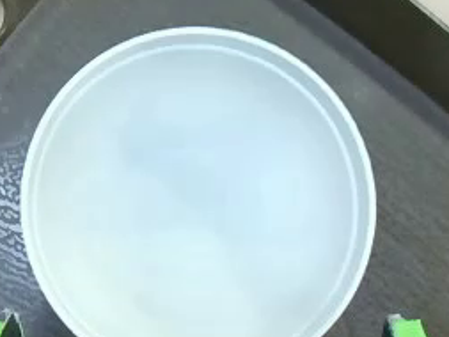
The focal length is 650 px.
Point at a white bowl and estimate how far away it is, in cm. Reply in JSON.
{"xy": [199, 188], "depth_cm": 24.5}
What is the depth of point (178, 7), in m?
0.264
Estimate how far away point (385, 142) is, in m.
0.266
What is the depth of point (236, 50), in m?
0.208
